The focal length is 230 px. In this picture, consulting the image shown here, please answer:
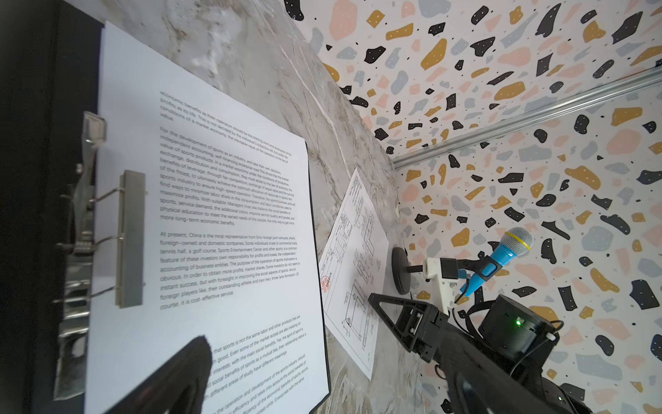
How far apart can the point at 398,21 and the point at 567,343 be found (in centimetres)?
76.9

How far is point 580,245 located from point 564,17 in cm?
47.7

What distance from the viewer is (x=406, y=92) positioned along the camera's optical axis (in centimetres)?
55.9

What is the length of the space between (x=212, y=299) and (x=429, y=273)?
12.35 inches

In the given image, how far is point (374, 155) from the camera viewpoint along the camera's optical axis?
0.602m

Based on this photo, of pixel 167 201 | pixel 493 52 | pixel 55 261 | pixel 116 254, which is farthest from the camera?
pixel 493 52

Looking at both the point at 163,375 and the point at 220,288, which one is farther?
the point at 220,288

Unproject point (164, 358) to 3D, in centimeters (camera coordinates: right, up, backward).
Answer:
(-10.0, -8.2, -14.2)

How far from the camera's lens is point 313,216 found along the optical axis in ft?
1.020

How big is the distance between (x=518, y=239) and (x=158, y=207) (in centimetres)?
60.6

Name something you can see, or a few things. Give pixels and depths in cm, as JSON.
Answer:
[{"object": "metal spine clip", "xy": [130, 236], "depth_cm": 12.2}]

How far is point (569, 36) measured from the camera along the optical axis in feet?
1.499

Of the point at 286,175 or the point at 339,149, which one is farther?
the point at 339,149

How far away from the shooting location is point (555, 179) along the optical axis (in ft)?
2.026

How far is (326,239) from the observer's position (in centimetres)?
33.1

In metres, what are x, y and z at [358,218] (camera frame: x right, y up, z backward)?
(0.061, -0.005, -0.438)

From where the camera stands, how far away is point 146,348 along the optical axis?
5.34 inches

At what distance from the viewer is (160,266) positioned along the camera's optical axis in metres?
0.149
